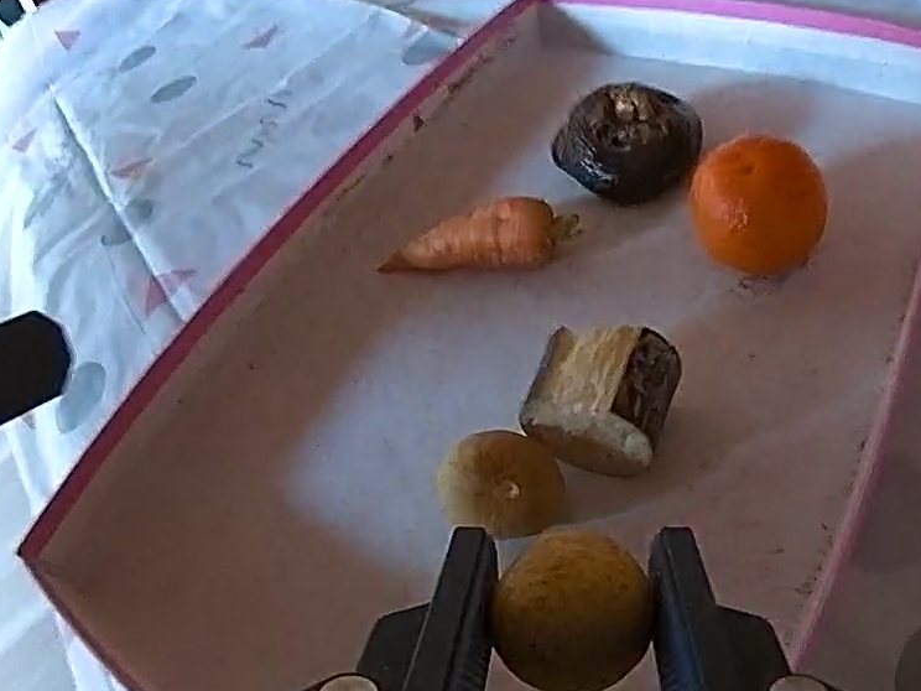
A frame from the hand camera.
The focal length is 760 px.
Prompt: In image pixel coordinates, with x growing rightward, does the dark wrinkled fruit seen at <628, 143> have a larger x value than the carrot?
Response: yes

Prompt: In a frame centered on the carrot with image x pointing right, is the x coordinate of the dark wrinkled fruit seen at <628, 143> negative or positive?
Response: positive

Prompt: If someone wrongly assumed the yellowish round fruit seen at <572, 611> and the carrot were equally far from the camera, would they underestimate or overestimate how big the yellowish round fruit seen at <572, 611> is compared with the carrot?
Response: overestimate

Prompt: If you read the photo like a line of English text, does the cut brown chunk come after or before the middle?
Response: after

